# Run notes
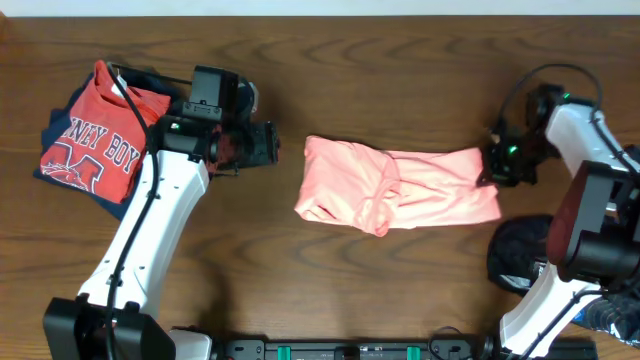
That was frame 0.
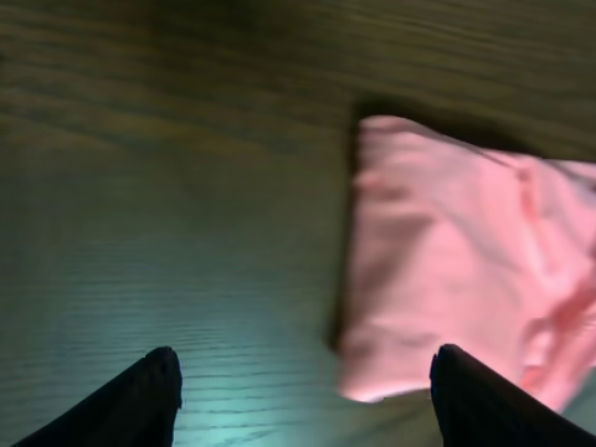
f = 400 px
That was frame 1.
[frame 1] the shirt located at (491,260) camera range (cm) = 29.5
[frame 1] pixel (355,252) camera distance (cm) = 27.2
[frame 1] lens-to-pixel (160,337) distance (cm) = 24.3
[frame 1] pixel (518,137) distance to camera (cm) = 30.1
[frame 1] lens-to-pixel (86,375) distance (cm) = 23.4
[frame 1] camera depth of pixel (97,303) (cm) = 23.3
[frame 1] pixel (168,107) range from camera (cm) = 23.5
